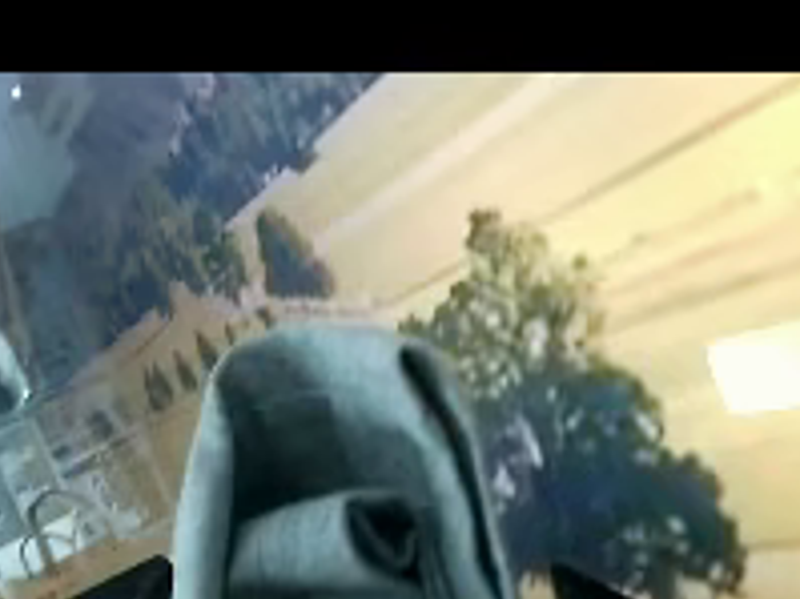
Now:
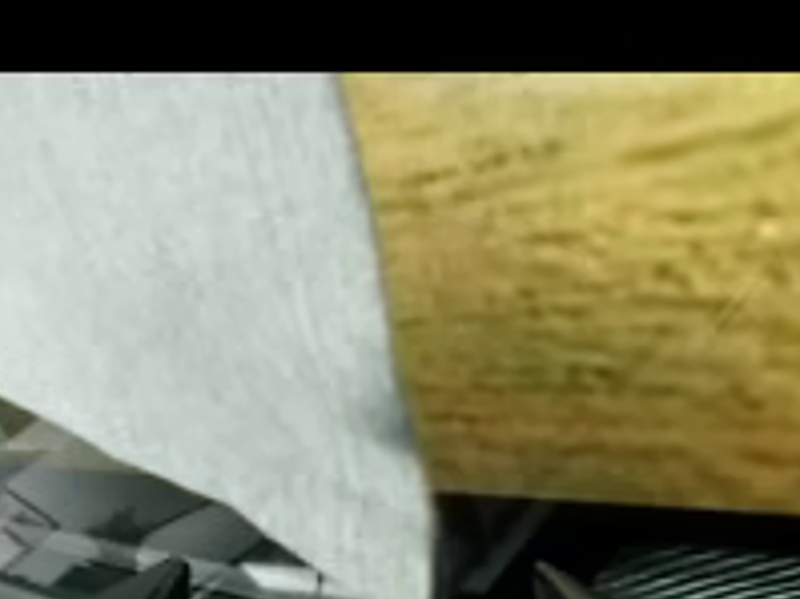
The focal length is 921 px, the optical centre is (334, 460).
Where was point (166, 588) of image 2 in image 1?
on the gripper
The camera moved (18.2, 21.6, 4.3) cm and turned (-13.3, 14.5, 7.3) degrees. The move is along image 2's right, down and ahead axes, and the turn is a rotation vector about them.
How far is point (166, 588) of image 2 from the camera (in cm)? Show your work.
Same point in image 1: it moves with the camera, so can't triangulate
Estimated depth ~ 15.0 cm
